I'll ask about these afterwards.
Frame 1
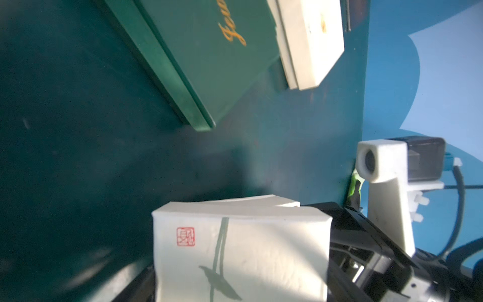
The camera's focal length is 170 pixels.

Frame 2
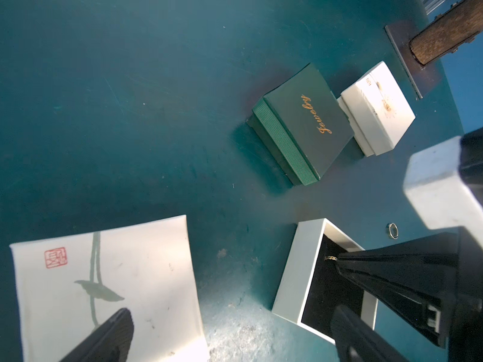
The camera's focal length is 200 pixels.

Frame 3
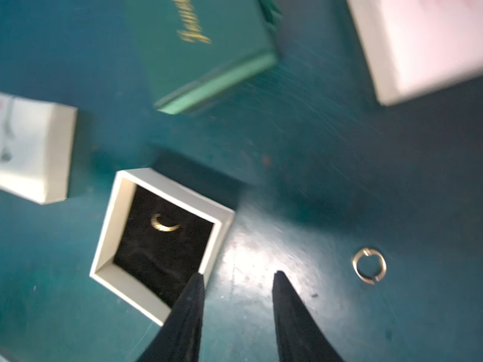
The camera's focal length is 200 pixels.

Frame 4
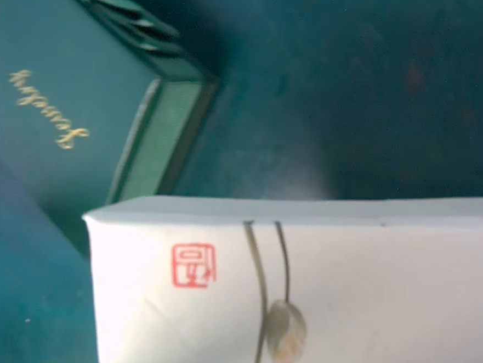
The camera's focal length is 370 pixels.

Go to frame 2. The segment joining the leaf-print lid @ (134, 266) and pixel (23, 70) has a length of 13.7 cm.
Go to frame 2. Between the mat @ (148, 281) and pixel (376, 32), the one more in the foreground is the mat @ (148, 281).
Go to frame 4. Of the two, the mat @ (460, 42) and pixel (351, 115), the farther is pixel (351, 115).
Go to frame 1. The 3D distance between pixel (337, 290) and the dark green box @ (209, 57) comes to 11.2 cm.
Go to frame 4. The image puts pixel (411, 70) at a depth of 10.8 cm.
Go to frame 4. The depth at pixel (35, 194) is 17.0 cm.
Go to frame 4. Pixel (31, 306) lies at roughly 26.6 cm from the camera.
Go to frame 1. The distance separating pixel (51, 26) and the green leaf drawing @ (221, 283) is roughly 12.4 cm.
